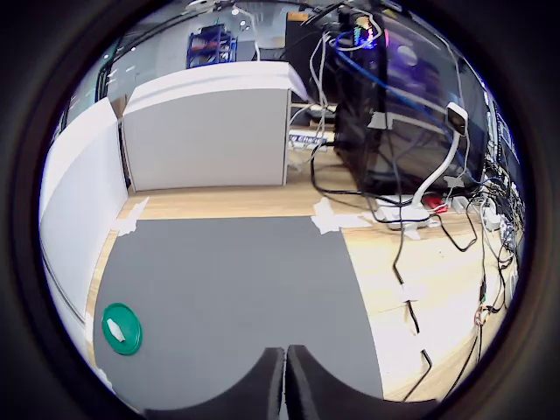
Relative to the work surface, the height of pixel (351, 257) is 0 cm.
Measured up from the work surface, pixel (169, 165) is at 6 cm.
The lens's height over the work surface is 25 cm.
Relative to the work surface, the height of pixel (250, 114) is 15 cm.
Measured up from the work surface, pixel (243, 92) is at 19 cm.
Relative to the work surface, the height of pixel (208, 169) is 4 cm.
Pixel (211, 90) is 20 cm above the work surface.
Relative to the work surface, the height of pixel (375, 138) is 12 cm.
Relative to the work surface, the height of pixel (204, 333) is 0 cm.
